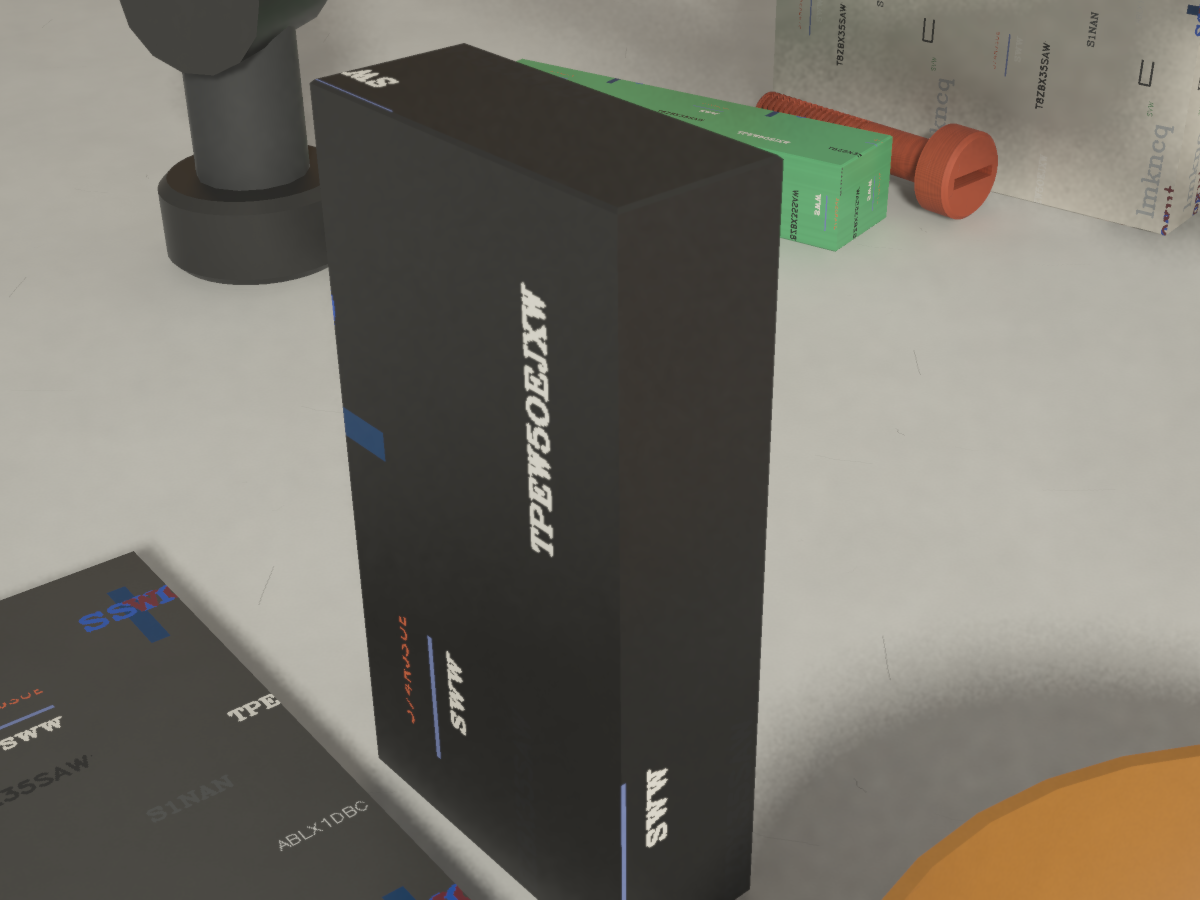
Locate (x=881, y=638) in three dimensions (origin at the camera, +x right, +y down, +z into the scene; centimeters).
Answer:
(7.6, 5.1, 44.8)

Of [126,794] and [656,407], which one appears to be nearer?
[656,407]

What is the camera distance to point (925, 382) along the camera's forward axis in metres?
0.576

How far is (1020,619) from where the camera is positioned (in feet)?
1.491

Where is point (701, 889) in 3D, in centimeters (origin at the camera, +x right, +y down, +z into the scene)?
(2.2, 9.4, 35.3)

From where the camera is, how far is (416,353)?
1.065 ft

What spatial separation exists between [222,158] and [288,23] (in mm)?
58

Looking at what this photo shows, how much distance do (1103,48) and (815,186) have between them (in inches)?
5.12

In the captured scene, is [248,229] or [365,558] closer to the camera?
[365,558]

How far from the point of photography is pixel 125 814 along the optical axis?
0.368 meters

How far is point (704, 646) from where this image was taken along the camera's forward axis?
32.0cm

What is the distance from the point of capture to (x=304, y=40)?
0.947 meters

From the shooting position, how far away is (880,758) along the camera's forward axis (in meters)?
0.405

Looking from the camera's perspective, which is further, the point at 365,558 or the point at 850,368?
the point at 850,368

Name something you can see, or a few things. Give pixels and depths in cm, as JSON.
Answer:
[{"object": "bolt", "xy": [933, 164], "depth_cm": 68.5}]

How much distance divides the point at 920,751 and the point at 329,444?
0.229 meters

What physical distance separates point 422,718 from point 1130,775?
0.158 metres

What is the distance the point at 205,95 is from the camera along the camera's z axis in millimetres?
630
